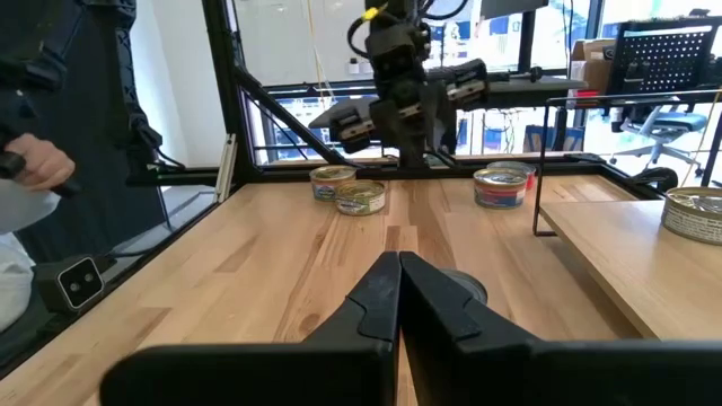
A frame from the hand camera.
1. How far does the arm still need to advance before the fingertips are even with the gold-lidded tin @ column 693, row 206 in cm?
24.7
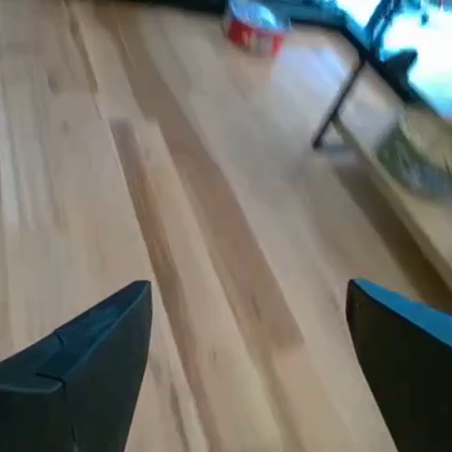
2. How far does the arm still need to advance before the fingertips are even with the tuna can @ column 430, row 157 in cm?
23.0
